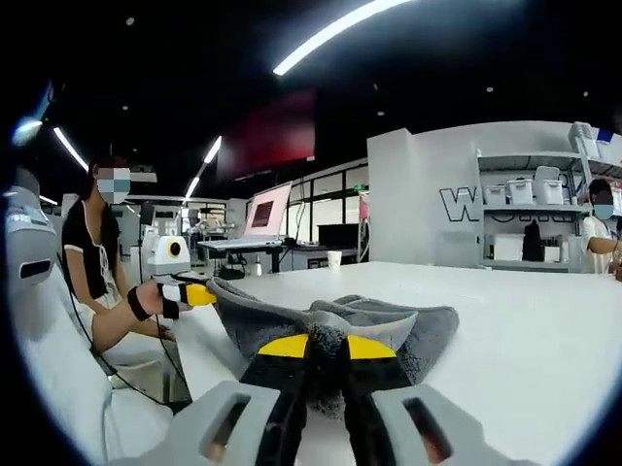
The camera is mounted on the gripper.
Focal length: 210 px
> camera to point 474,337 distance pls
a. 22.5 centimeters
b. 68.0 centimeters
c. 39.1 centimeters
a. 22.5 centimeters
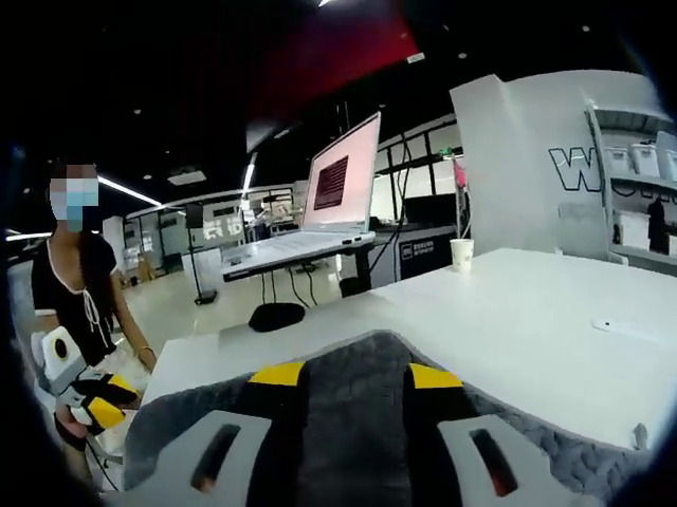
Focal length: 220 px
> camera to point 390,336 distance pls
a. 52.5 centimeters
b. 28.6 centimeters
b. 28.6 centimeters
